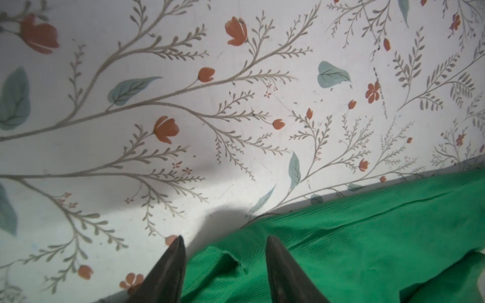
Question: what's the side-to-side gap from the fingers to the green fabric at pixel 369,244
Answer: 5.4in to the right

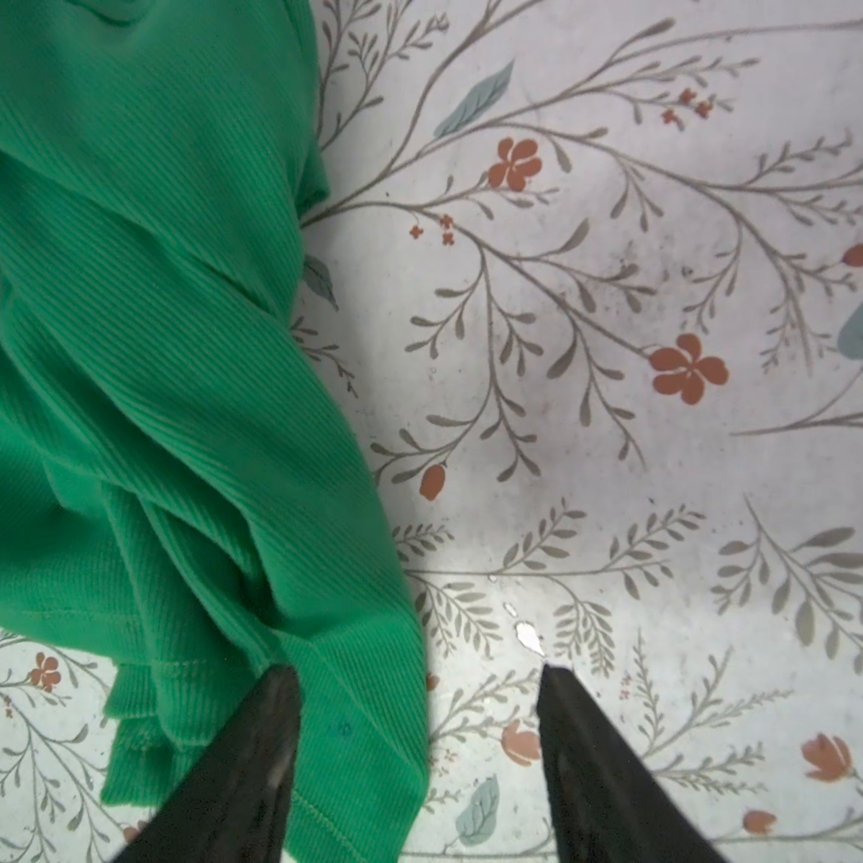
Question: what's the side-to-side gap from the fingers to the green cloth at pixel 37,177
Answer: 3.4in to the left

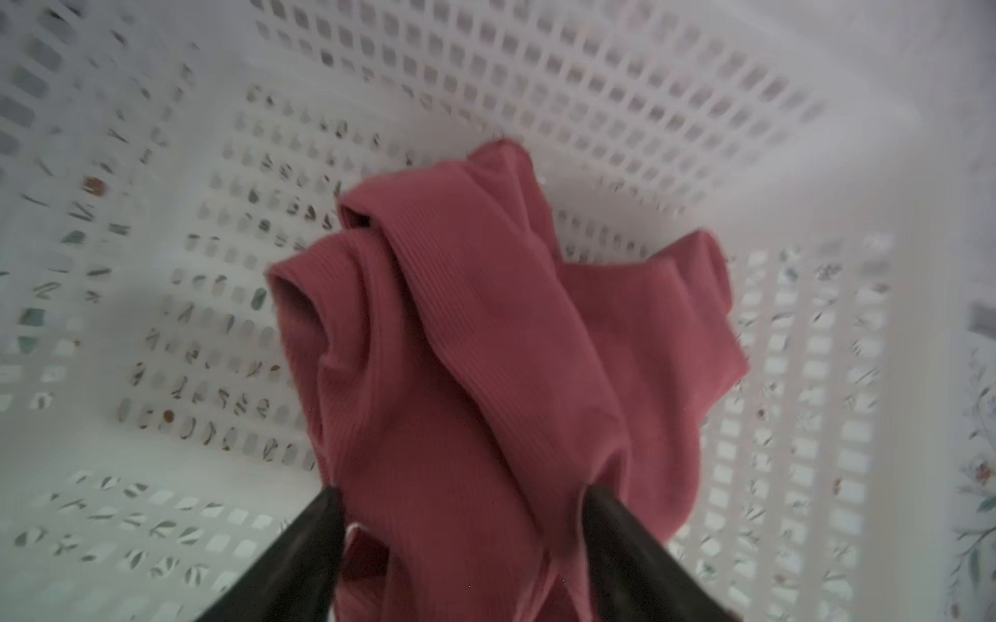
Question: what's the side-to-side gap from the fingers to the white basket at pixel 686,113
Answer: 3.8in to the right

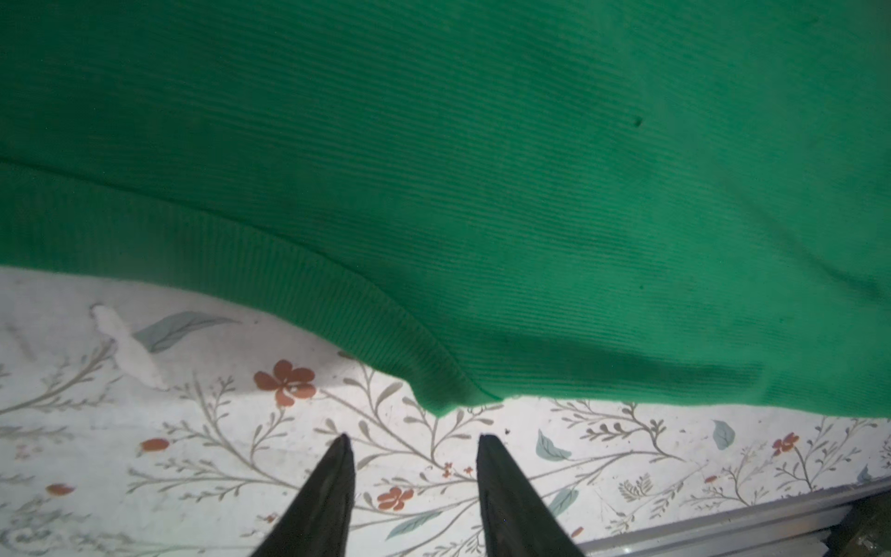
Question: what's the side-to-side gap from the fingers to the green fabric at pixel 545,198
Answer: 1.5in to the right

